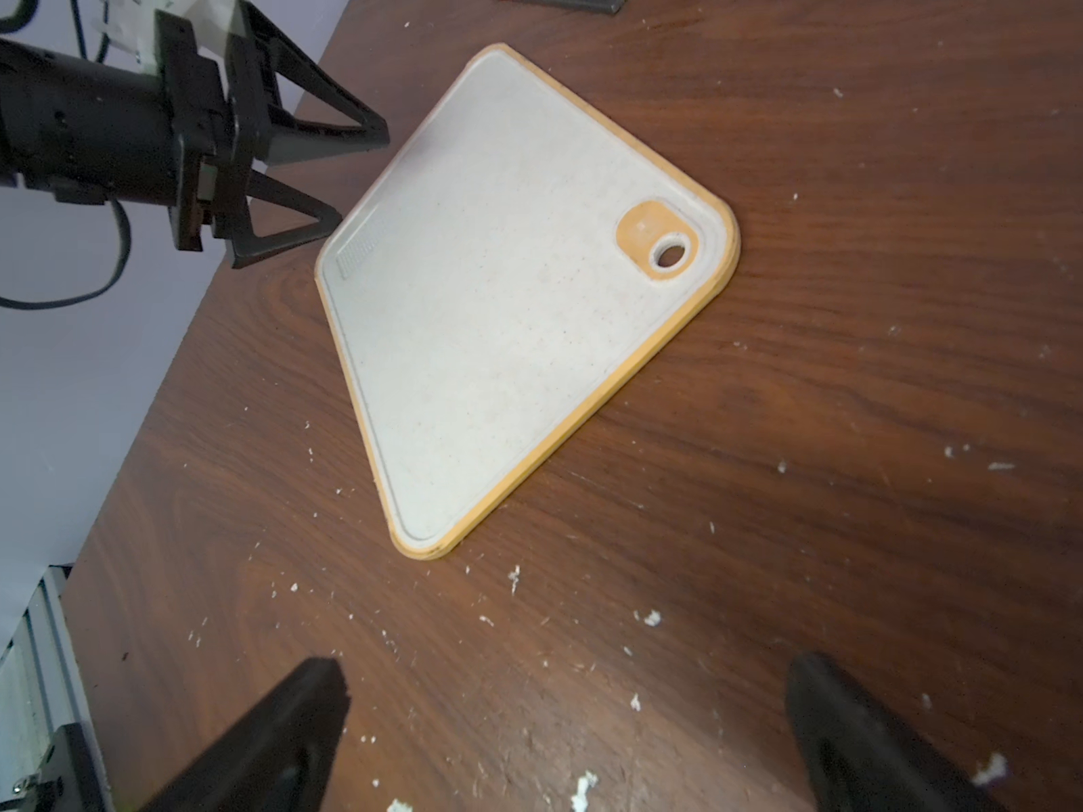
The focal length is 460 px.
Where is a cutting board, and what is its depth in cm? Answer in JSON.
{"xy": [529, 249], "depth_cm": 23.4}
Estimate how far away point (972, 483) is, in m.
0.120
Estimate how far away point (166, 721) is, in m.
0.280
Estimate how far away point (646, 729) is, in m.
0.142
